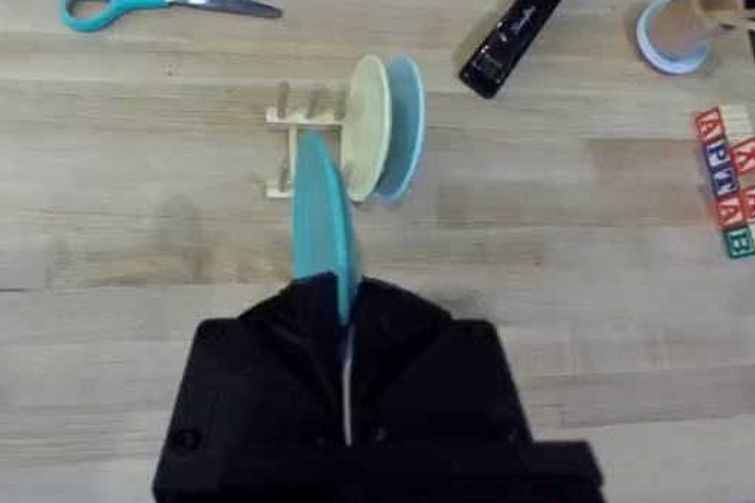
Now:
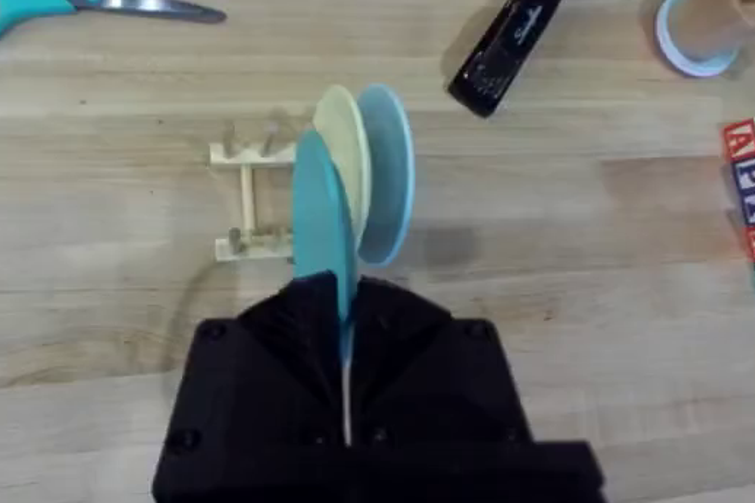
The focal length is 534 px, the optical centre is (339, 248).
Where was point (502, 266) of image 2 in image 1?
[500, 218]
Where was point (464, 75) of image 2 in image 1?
[472, 63]
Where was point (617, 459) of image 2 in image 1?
[598, 386]
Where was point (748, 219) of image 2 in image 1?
[717, 192]
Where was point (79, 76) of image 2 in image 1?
[167, 55]
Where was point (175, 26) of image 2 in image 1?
[243, 19]
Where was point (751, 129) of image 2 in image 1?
[717, 115]
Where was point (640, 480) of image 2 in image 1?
[618, 404]
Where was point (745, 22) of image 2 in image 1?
[706, 24]
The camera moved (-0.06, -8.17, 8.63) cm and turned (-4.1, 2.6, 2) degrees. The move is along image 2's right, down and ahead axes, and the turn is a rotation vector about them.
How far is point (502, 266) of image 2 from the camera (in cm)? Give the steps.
Match in image 1: (500, 218)
Lens distortion: small
Corrected for the turn = (500, 218) rotated by (4.1, -2.6, -2) degrees = (473, 175)
Parallax in y = 175 - 266 = -91 px
Pixels from centre = 175 - 248 = -73 px
Depth = (focal length * move down - pixels from centre * move ahead) / parallax = (534 * (-8.17) - (-73) * 8.63) / (-91) = (-4362.78 - (-629.99)) / (-91) = -3732.79 / (-91) = 41.0 cm
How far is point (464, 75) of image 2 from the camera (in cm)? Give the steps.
Match in image 1: (472, 63)
Lens distortion: small
Corrected for the turn = (472, 63) rotated by (4.1, -2.6, -2) degrees = (443, 17)
Parallax in y = 17 - 75 = -58 px
Pixels from centre = 17 - 248 = -231 px
Depth = (focal length * move down - pixels from centre * move ahead) / parallax = (534 * (-8.17) - (-231) * 8.63) / (-58) = (-4362.78 - (-1993.53)) / (-58) = -2369.25 / (-58) = 40.8 cm
